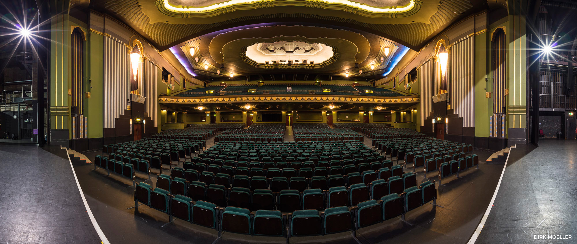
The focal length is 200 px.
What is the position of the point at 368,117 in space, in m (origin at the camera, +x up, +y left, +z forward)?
(0.61, -11.32, 27.89)

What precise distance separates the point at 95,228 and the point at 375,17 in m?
15.5

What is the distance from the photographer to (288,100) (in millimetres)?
21547

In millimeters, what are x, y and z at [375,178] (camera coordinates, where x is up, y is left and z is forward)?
(-1396, -2143, 4863)

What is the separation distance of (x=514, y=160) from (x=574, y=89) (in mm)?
17655

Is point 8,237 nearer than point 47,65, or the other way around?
point 8,237

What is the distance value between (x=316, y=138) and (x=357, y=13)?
28.0 ft

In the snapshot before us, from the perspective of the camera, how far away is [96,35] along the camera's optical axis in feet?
39.1

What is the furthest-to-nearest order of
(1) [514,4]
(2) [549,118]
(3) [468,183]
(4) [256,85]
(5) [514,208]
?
(4) [256,85] > (2) [549,118] > (1) [514,4] > (3) [468,183] > (5) [514,208]

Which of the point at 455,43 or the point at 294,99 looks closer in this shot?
the point at 455,43

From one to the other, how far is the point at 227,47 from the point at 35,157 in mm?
13256

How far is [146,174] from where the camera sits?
6.21m

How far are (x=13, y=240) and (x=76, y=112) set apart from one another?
11725 millimetres

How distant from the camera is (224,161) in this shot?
6.24 metres

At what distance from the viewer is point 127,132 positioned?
45.9 feet

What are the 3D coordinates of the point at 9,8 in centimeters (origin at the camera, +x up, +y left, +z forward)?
(630, 1544, 1098)

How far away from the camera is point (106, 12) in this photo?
481 inches

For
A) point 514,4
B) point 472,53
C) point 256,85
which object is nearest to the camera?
point 514,4

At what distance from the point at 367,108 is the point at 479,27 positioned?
43.1 feet

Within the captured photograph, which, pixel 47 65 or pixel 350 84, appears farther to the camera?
pixel 350 84

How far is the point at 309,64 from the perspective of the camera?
904 inches

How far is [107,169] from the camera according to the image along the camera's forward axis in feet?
20.2

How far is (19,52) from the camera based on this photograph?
13.5m
